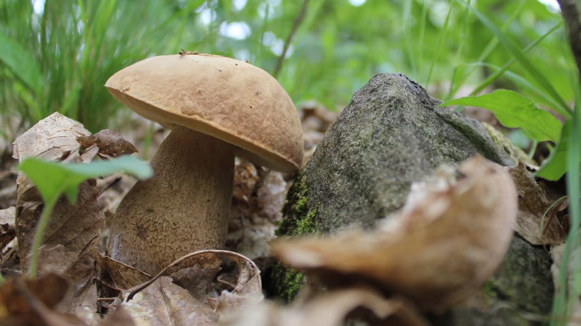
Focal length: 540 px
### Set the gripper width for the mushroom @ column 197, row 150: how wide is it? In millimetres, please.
112 millimeters

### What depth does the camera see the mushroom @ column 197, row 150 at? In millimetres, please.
312 millimeters

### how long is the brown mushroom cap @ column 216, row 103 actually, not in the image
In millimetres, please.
97 millimeters

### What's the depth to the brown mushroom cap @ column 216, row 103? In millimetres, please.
262 millimeters

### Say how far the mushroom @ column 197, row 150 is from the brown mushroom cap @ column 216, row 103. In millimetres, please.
61 millimeters

